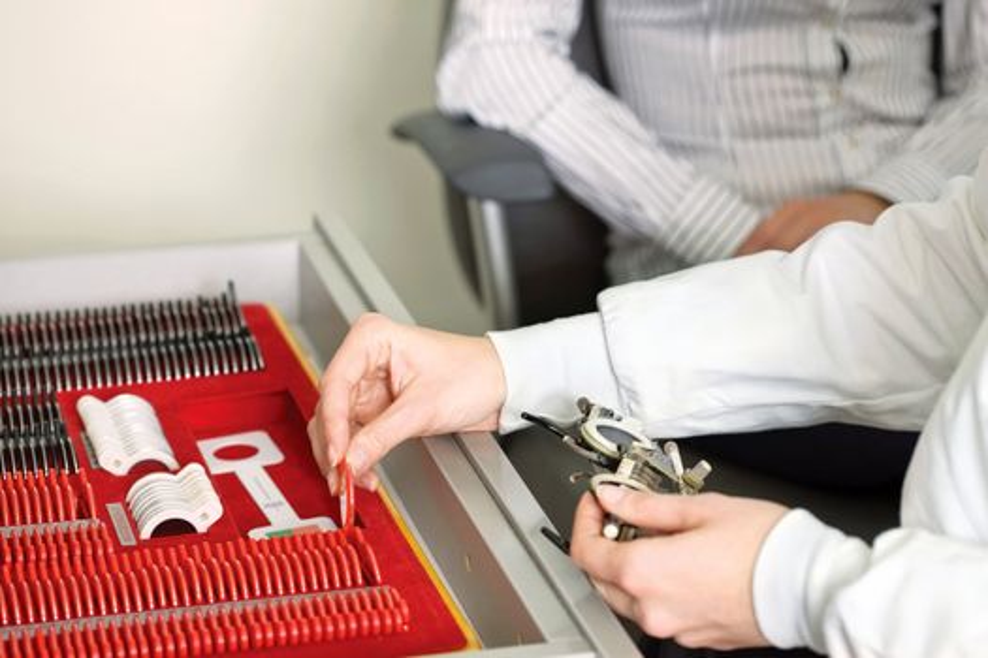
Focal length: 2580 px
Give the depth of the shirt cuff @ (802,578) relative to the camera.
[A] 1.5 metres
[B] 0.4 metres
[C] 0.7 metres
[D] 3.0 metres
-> [A] 1.5 metres
